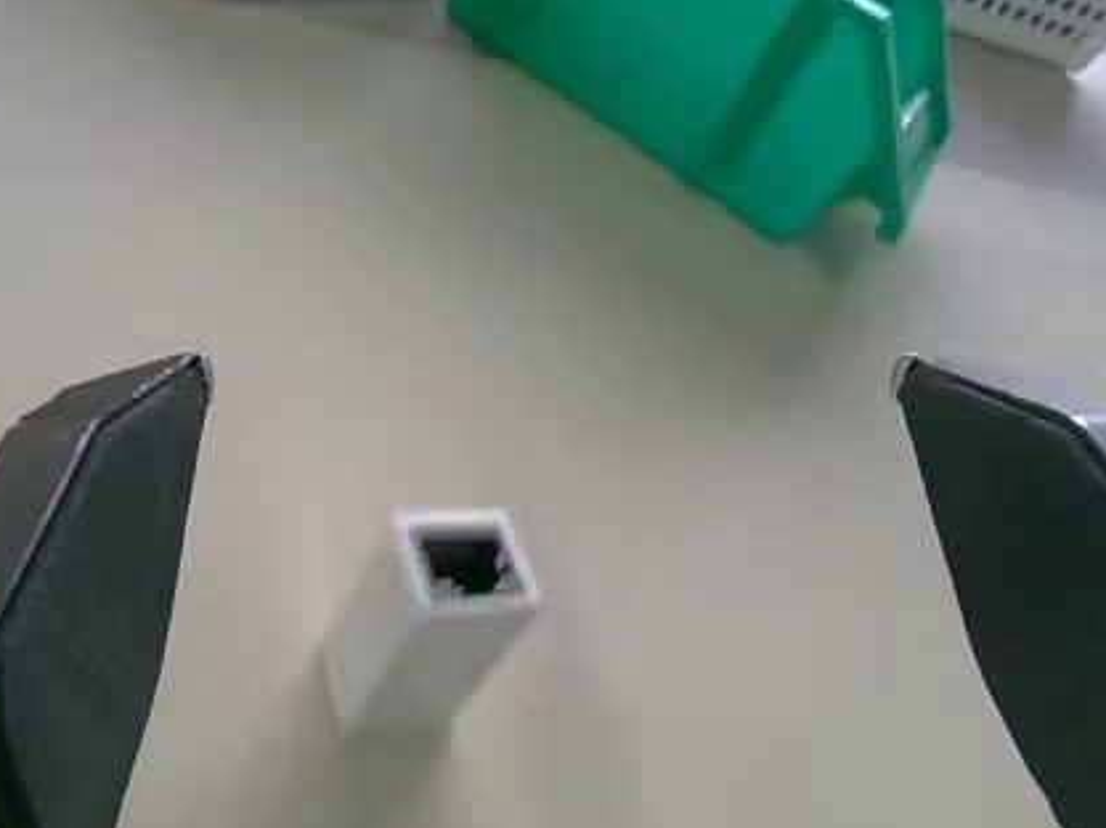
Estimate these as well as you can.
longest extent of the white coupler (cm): 4.1
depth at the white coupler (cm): 14.4
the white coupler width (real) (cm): 2.4
